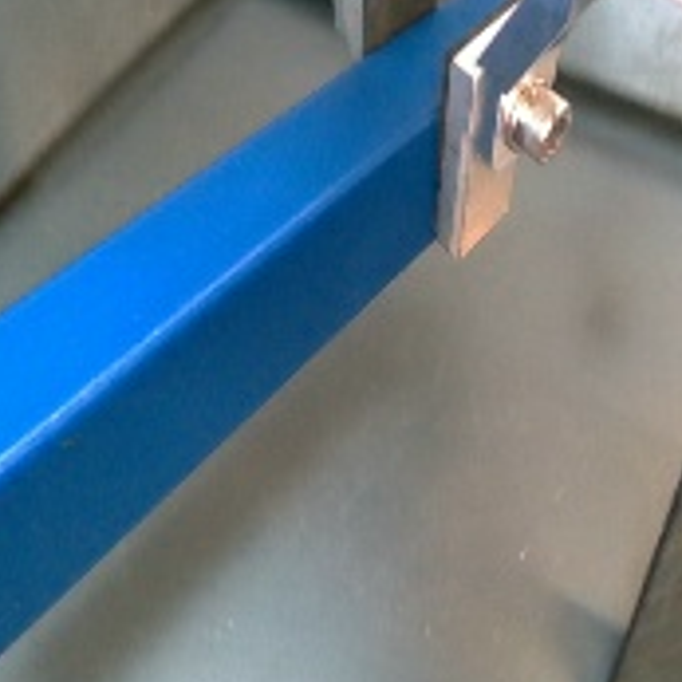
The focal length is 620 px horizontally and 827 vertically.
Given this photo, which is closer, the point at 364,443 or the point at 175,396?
the point at 175,396

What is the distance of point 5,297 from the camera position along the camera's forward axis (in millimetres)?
194

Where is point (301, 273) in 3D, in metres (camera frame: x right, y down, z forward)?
(-0.007, -0.010, 0.121)

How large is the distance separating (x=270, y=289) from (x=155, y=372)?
0.024 m

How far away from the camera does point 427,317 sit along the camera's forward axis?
0.182 metres

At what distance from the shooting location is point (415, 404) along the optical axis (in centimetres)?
16.9

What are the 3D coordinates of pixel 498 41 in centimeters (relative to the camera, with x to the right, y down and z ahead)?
(3.1, -4.4, 11.6)

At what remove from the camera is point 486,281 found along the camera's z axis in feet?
0.615

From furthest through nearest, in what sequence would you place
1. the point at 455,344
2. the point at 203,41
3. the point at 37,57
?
the point at 203,41
the point at 37,57
the point at 455,344

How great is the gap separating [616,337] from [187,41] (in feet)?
0.611

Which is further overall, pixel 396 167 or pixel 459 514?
pixel 459 514

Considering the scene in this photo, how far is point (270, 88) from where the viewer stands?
236 millimetres

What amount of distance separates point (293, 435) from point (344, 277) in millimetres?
48

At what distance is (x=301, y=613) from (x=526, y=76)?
10.2cm

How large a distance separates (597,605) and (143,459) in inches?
4.08

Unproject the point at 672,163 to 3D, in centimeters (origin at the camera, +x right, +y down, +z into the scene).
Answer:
(11.7, -4.7, 20.8)

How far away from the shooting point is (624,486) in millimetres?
154

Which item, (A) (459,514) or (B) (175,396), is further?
(A) (459,514)

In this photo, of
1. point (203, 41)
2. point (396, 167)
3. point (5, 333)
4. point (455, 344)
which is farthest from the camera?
point (203, 41)

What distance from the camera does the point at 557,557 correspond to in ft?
0.484

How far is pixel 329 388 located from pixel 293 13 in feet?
0.469

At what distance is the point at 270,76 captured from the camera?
23.9 cm

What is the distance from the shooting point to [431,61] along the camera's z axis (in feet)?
0.456
